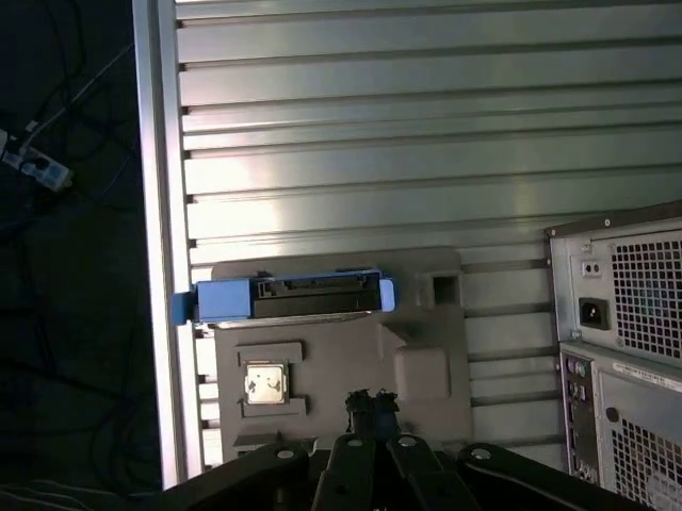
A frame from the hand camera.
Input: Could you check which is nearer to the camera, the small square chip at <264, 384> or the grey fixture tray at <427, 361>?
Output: The grey fixture tray
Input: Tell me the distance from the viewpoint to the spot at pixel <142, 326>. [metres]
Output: 1.162 m
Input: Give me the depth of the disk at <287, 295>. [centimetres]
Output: 21.8 cm
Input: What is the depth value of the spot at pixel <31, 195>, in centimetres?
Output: 114.9 cm
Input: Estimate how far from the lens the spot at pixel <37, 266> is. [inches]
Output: 45.2 in
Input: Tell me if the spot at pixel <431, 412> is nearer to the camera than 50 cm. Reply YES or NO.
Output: YES
